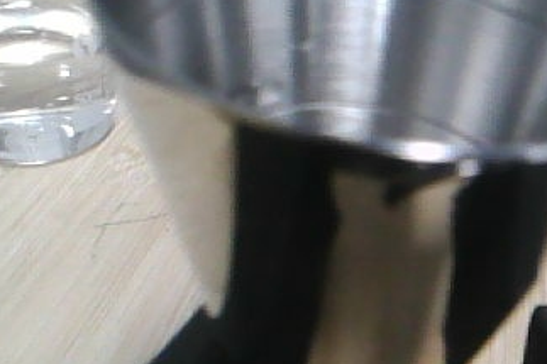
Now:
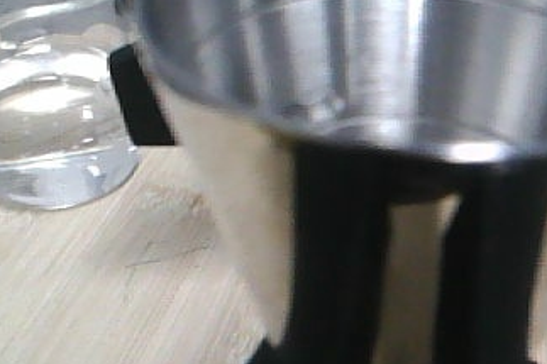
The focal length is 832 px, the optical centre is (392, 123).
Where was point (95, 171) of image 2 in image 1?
[69, 131]
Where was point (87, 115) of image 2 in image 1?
[63, 73]
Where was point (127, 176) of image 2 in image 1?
[102, 137]
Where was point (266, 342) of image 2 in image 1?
on the gripper
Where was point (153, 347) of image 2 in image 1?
[119, 307]
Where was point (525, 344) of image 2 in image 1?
on the gripper
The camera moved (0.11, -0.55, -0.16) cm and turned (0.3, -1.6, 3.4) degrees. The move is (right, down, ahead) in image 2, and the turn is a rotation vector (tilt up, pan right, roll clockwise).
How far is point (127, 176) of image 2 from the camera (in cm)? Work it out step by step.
In image 1: (102, 137)
Lens distortion: small
Corrected for the turn = (102, 137) rotated by (-0.3, 1.6, -3.4) degrees = (129, 158)
Parallax in y = 158 - 176 = -18 px
Pixels from centre = 158 - 123 = 35 px
Depth = (focal length * move down - pixels from centre * move ahead) / parallax = (832 * (-0.55) - 35 * (-0.16)) / (-18) = (-457.6 - (-5.6)) / (-18) = -452 / (-18) = 25.1 cm
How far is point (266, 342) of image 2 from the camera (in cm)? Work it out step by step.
In image 1: it moves with the camera, so can't triangulate
Depth ~ 9.7 cm
